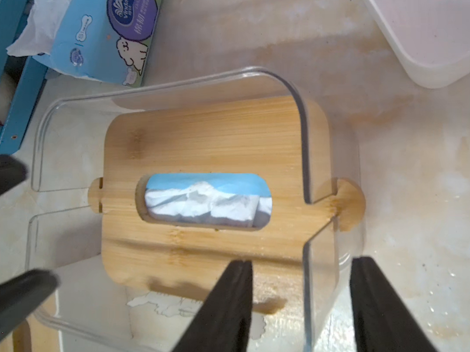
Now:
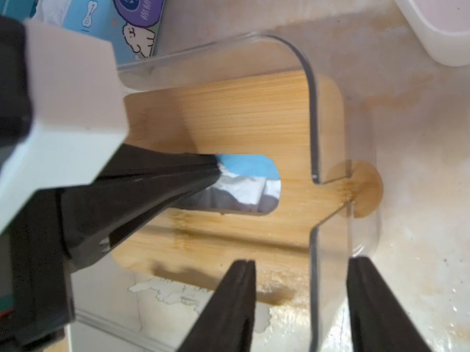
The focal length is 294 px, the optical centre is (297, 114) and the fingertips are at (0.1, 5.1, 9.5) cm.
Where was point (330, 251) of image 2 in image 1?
[319, 262]
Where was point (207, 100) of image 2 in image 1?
[199, 121]
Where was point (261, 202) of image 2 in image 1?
[256, 218]
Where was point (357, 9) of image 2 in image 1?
[345, 32]
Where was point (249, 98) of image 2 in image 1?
[240, 120]
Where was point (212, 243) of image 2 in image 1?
[207, 258]
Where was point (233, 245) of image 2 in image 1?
[228, 256]
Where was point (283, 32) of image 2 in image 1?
[275, 50]
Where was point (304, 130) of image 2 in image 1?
[294, 152]
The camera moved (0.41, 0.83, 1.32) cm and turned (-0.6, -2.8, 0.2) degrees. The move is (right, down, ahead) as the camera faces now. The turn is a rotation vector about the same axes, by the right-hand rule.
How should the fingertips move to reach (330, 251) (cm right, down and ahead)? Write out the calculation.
Same point in image 1: (319, 262)
Lens distortion: small
With the camera's turn undone = (319, 262) rotated by (0.6, 2.8, -0.2) degrees = (334, 259)
Shift in y = 259 - 251 = 8 px, too small to triangulate
Depth: about 11.8 cm
Right of the camera: about 1.3 cm
Down from the camera: about 5.1 cm
Offset = (right, down, depth) - fingertips = (1.3, 5.1, 11.8) - (0.1, 5.1, 9.5) = (1.2, 0.0, 2.3) cm
Between the fingers? no
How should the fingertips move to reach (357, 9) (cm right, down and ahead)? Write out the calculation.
Same point in image 1: (345, 32)
Lens distortion: small, but non-square pixels can throw off triangulation
Depth: about 20.7 cm
Right of the camera: about 4.3 cm
Down from the camera: about -6.9 cm
Offset = (right, down, depth) - fingertips = (4.3, -6.9, 20.7) - (0.1, 5.1, 9.5) = (4.2, -12.0, 11.2) cm
Between the fingers? no
